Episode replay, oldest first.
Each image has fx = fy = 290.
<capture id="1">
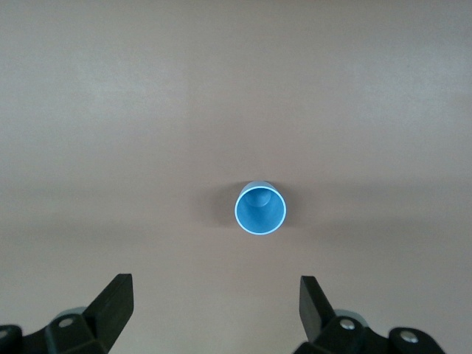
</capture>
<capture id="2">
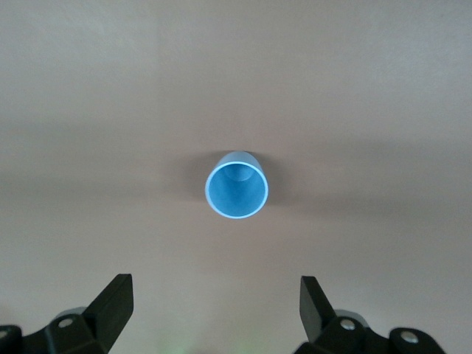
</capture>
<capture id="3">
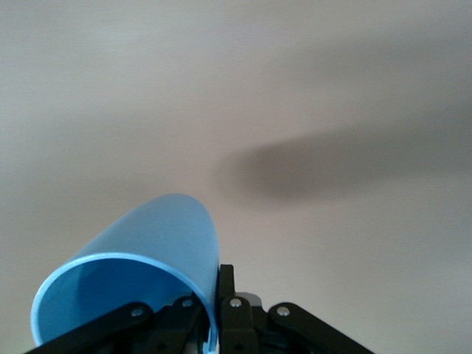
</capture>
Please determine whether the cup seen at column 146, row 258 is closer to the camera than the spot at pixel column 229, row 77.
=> yes
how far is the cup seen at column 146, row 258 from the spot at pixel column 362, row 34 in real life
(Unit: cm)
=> 24.2
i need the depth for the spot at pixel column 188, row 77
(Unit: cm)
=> 26.9
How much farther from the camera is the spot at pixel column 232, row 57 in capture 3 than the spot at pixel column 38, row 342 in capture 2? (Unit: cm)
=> 15.6
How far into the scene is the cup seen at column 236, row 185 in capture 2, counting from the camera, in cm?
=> 45.5
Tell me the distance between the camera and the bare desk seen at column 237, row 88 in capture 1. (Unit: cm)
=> 50.1
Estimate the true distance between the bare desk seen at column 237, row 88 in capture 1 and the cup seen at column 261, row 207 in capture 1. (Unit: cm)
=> 22.0
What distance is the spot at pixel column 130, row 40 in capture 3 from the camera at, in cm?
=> 25.9
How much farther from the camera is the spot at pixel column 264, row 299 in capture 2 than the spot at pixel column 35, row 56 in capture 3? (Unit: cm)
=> 26.5
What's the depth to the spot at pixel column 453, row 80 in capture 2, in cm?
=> 40.2
